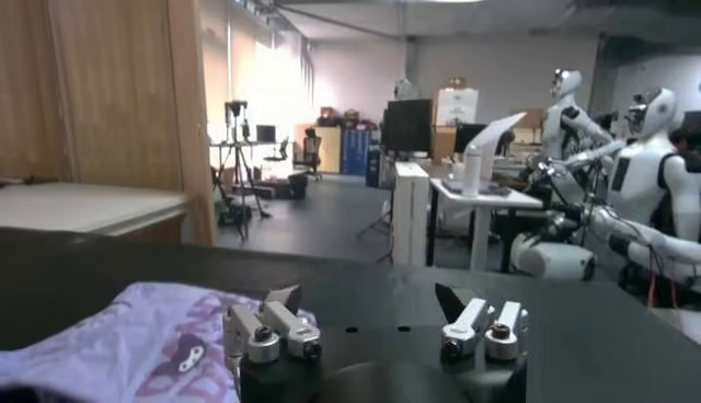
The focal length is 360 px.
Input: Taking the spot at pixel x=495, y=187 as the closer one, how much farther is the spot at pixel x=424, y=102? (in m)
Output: 0.62 metres
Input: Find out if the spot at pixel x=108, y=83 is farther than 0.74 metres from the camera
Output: Yes
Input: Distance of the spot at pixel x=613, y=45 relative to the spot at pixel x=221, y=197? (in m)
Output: 7.09 metres
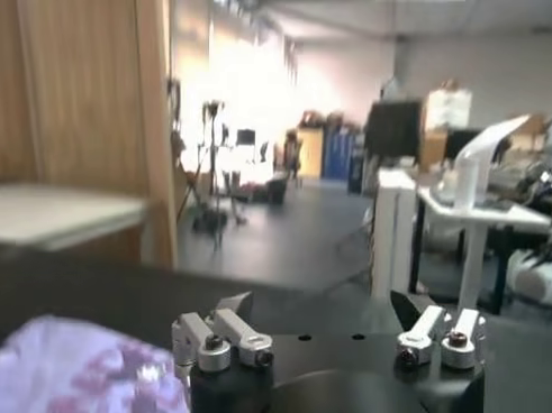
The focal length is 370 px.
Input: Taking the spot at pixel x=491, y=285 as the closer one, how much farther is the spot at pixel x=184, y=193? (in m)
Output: 1.64 metres
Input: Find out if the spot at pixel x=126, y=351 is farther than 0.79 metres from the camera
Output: No
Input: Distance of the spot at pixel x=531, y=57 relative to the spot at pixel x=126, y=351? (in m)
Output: 7.30 metres
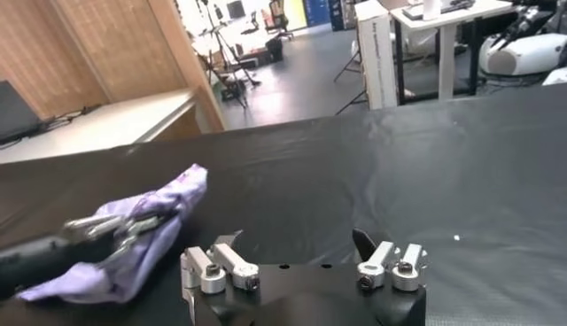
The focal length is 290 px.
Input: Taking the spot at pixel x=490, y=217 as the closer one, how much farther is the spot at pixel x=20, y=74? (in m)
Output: 1.28 metres
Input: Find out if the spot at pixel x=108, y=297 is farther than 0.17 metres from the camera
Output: Yes
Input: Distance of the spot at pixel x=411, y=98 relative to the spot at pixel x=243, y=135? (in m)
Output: 2.09 metres
